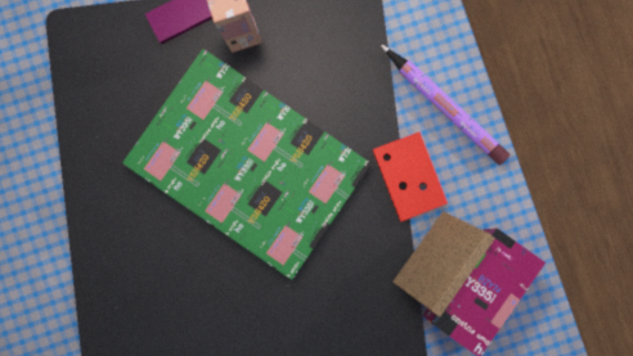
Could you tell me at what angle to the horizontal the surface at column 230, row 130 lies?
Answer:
roughly 0°
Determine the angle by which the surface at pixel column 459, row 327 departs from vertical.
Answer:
roughly 90°
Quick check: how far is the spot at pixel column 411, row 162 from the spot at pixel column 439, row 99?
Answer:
roughly 2.4 inches
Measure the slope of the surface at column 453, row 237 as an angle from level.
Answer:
roughly 63°
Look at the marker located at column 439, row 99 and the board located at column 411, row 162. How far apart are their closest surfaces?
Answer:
roughly 1.0 inches
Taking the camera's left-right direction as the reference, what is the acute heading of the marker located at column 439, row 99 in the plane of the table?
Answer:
roughly 43°
